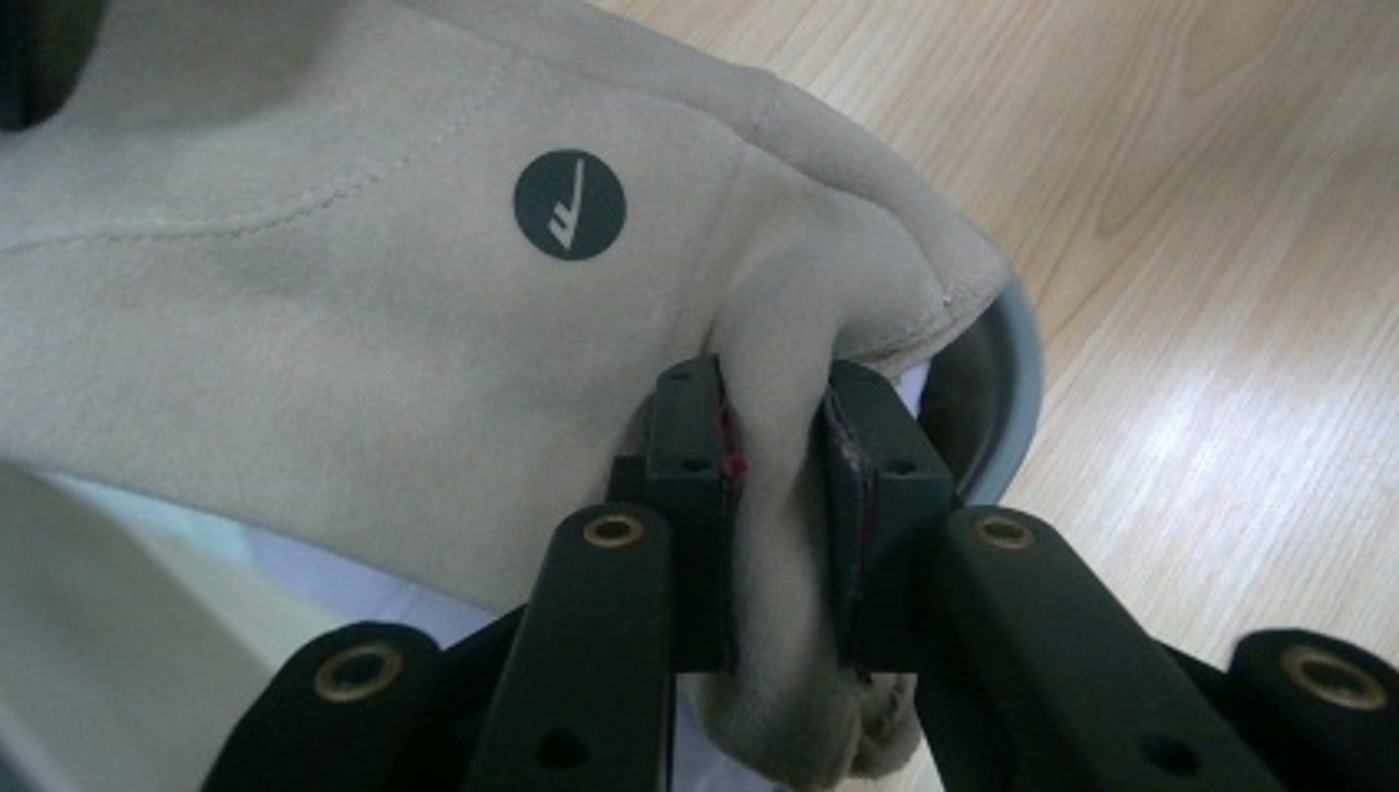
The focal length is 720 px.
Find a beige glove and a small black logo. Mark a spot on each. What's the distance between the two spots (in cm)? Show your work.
Beige glove: at (387, 222), depth ≈ 13.3 cm
Small black logo: at (569, 199), depth ≈ 13.5 cm
Difference in the image plane ≈ 3.4 cm
Depth difference = 13.5 - 13.3 = 0.2 cm
Total distance = sqrt(difference in the image plane^2 + depth difference^2) = sqrt(3.4^2 + 0.2^2) = 3.4 cm
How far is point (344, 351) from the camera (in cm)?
13.0
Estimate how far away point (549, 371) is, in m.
0.130
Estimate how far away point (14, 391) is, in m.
0.118
